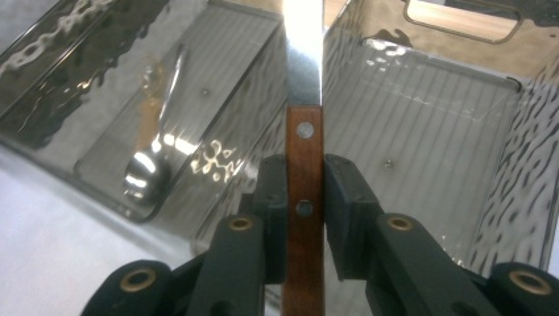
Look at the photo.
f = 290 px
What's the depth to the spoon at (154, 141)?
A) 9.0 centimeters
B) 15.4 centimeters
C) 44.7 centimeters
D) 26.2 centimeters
D
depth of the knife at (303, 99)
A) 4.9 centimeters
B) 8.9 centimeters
B
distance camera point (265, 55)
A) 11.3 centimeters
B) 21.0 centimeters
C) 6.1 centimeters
B
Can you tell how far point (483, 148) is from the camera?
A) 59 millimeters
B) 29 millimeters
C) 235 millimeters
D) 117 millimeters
C
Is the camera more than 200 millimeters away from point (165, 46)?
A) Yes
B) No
A
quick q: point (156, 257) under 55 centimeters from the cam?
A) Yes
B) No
A
